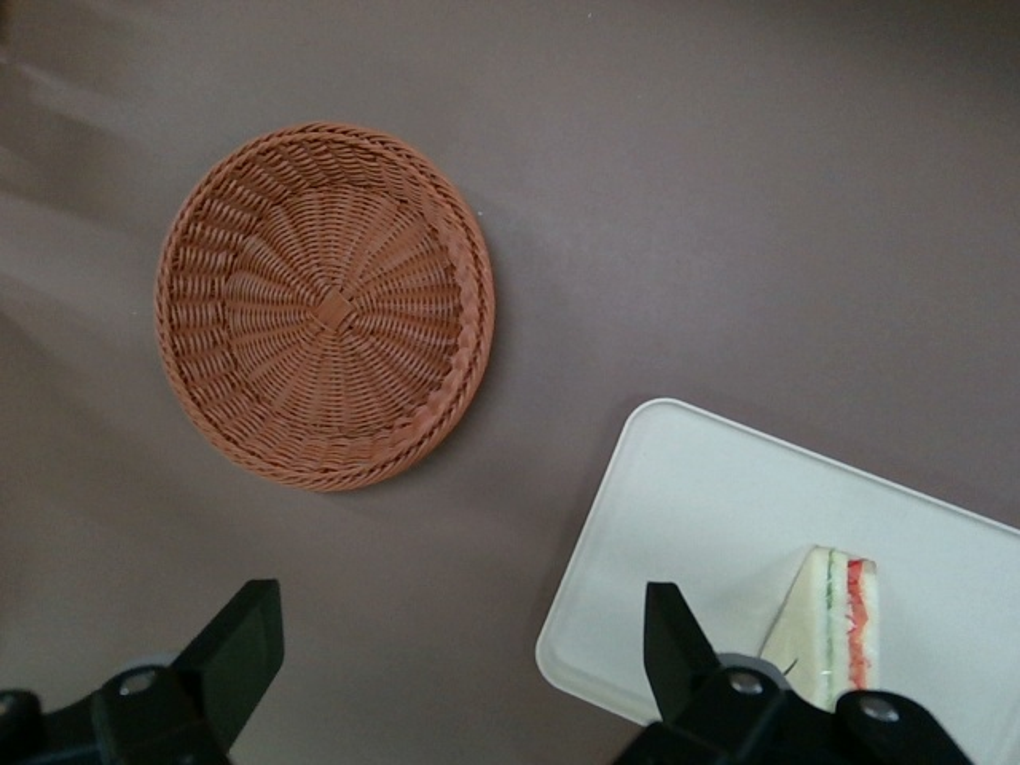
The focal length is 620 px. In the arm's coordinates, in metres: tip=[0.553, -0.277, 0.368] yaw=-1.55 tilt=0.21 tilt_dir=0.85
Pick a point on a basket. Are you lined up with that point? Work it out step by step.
Basket: pixel (324, 282)
Spot straight below the gripper: (566, 442)
Offset right in the picture ≈ -0.207 m
Offset up in the picture ≈ 0.139 m
Picture right, in the arm's axes = (cos(yaw), sin(yaw)) = (cos(-1.55), sin(-1.55)) = (0.021, -1.000)
Picture up, in the arm's axes = (-sin(yaw), cos(yaw)) = (1.000, 0.021)
Move = offset right × picture right + offset up × picture up = -0.207 × (0.021, -1.000) + 0.139 × (1.000, 0.021) = (0.135, 0.210) m
Goal = tip + move = (0.553, -0.277) + (0.135, 0.210) = (0.688, -0.067) m
Distance to move = √(0.135² + 0.210²) = 0.250 m
Lined up (within 0.02 m)? 0.250 ≥ 0.02, so no
